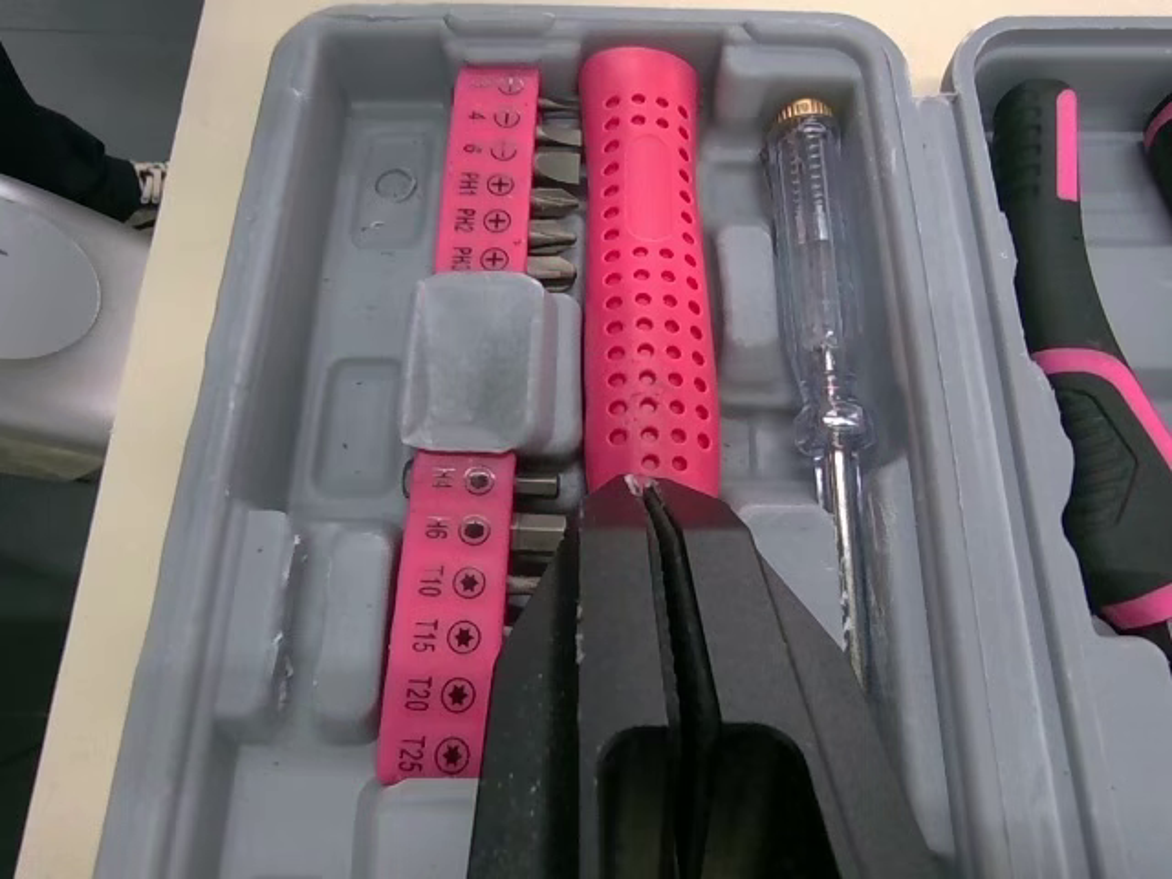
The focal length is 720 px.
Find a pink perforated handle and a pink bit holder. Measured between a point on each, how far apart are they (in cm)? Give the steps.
Pink perforated handle: pixel (641, 310), depth ≈ 11.6 cm
Pink bit holder: pixel (478, 185), depth ≈ 12.8 cm
Offset across the image ≈ 3.8 cm
Depth offset = 12.8 − 11.6 = 1.2 cm
Straight-line distance = √(offset across the image² + depth offset²) = √(3.8² + 1.2²) = 4.0 cm
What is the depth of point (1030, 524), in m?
0.10
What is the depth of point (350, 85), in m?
0.14
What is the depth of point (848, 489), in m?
0.11
